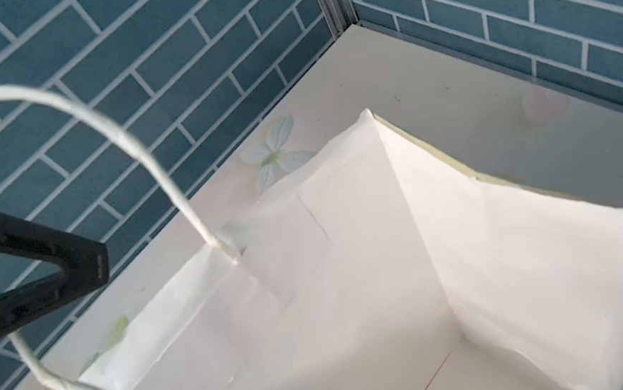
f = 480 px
Which is the more faraway one, point x=300, y=310 or point x=248, y=174? Reply in plain English.
Point x=248, y=174 is the more distant one.

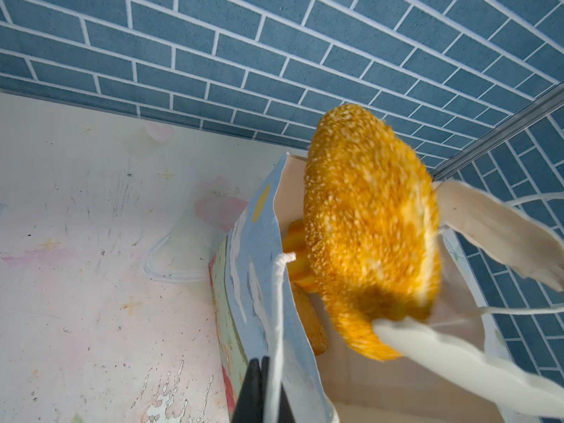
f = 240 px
Which is the more faraway one, point x=528, y=294 or point x=73, y=122? Reply in plain English.
Point x=528, y=294 is the more distant one.

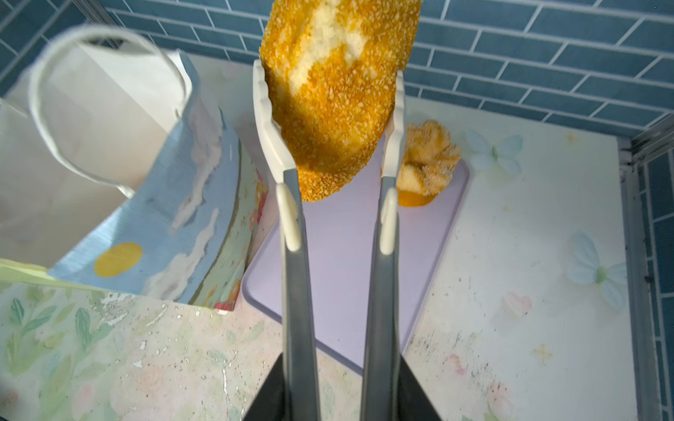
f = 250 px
Which is the more faraway one, point x=350, y=102 or point x=481, y=45? Reply in plain English.
Point x=481, y=45 is the more distant one.

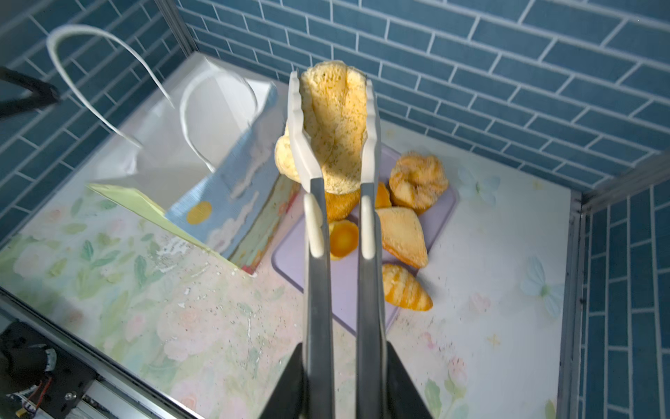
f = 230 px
Which is the more faraway one, point x=69, y=127 or point x=522, y=315? Reply in plain English.
Point x=69, y=127 is the more distant one.

